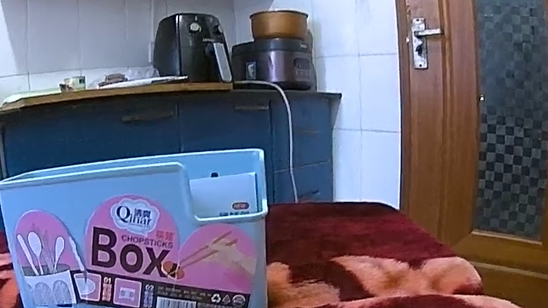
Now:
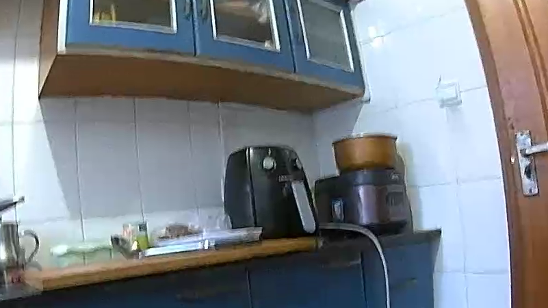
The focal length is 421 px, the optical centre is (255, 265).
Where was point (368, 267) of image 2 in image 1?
[275, 113]
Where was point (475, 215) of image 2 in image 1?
[372, 84]
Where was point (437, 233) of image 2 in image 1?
[337, 96]
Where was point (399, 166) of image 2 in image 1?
[307, 39]
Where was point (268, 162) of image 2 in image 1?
[194, 26]
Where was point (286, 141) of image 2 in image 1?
[210, 11]
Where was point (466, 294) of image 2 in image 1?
[361, 149]
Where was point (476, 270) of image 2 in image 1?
[371, 129]
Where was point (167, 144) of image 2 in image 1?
[104, 12]
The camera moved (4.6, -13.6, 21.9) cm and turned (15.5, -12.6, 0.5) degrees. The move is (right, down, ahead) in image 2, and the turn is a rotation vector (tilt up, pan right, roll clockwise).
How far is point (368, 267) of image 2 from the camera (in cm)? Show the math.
In image 1: (275, 113)
Lens distortion: too large to triangulate
Depth by eye ≈ 112.0 cm
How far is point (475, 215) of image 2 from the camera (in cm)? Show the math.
In image 1: (372, 84)
Lens distortion: too large to triangulate
Depth by eye ≈ 121.1 cm
